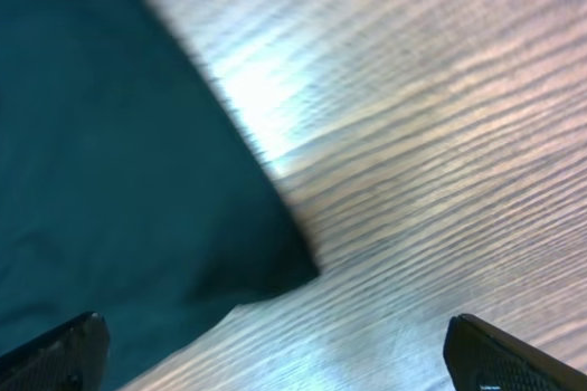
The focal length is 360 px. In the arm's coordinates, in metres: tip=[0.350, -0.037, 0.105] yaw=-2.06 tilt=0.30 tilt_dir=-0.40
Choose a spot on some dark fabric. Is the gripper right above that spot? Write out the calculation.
Dark fabric: at (104, 210)
Spot straight below the gripper: (282, 234)
Offset right in the picture ≈ -0.105 m
Offset up in the picture ≈ 0.012 m
Picture right, in the arm's axes = (cos(yaw), sin(yaw)) = (cos(-2.06), sin(-2.06)) = (-0.470, -0.883)
Picture up, in the arm's axes = (-sin(yaw), cos(yaw)) = (0.883, -0.470)
Move = offset right × picture right + offset up × picture up = -0.105 × (-0.470, -0.883) + 0.012 × (0.883, -0.470) = (0.060, 0.087) m
Target = tip + move = (0.350, -0.037) + (0.060, 0.087) = (0.410, 0.050) m
Distance to move = √(0.060² + 0.087²) = 0.106 m
Lined up (within 0.02 m)? 0.106 ≥ 0.02, so no
